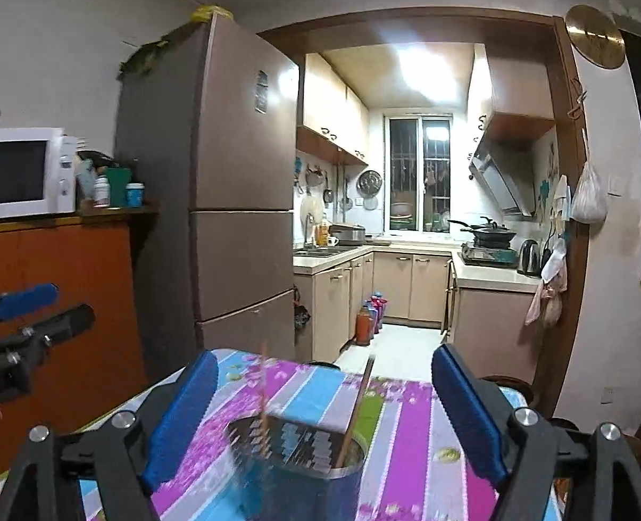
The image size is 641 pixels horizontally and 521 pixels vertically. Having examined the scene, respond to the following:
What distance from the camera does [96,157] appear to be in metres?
0.901

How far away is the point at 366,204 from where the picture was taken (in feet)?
11.817

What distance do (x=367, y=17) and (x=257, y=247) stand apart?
1.243m

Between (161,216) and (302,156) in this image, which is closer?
(161,216)

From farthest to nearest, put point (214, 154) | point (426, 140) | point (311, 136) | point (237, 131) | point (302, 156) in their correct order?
point (426, 140)
point (302, 156)
point (311, 136)
point (237, 131)
point (214, 154)

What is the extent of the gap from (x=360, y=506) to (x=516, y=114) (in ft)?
5.766

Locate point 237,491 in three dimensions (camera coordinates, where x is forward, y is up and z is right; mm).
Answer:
(359, -318, -116)

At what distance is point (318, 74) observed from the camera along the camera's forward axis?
2125 mm

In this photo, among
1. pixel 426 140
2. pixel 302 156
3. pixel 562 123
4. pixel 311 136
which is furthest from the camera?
pixel 426 140

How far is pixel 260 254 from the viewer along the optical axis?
1224mm

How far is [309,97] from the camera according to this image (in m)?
2.008

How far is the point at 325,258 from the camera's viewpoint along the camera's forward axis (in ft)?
7.332

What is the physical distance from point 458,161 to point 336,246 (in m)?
1.688

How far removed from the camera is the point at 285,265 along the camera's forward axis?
4.548 ft

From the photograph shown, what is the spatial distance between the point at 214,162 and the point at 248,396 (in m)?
0.708

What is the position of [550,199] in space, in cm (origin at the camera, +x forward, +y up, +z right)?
(152.9, 36.2, 132.7)

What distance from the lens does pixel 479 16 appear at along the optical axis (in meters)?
1.075

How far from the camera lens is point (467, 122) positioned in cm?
310.2

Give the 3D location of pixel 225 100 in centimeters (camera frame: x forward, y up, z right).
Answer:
(96.3, 53.2, -31.5)

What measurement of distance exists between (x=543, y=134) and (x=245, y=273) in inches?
73.86

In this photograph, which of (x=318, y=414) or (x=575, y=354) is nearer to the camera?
(x=318, y=414)

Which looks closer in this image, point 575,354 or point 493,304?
point 575,354

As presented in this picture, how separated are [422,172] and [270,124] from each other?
2.664 meters
